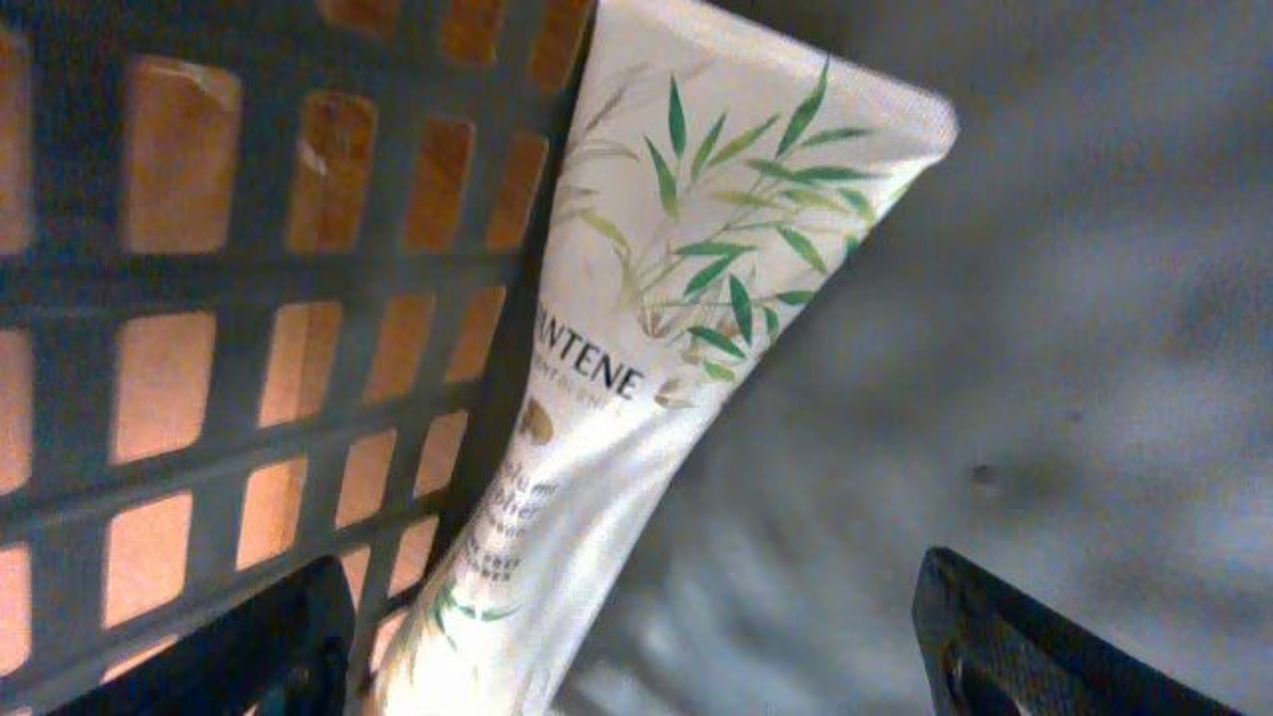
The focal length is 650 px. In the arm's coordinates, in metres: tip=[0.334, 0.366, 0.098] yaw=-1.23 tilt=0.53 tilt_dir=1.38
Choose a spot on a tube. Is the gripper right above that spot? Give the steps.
Tube: at (748, 148)
Spot straight below the gripper: (764, 448)
Gap right in the image ≈ 0.005 m (measured in the arm's xy plane; from this camera angle, the point appears left of the landing spot)
Gap up in the image ≈ 0.065 m
Image right, in the arm's axes = (cos(yaw), sin(yaw)) = (cos(-1.23), sin(-1.23)) = (0.334, -0.942)
Image up, in the arm's axes = (-sin(yaw), cos(yaw)) = (0.942, 0.334)
Move = gap right * image right + gap up * image up = 0.005 * (0.334, -0.942) + 0.065 * (0.942, 0.334) = (0.063, 0.017) m
Goal = tip + move = (0.334, 0.366) + (0.063, 0.017) = (0.397, 0.383) m
Length of the move = sqrt(0.063^2 + 0.017^2) = 0.065 m
Lined up (within 0.02 m)? 0.065 >= 0.02, so no
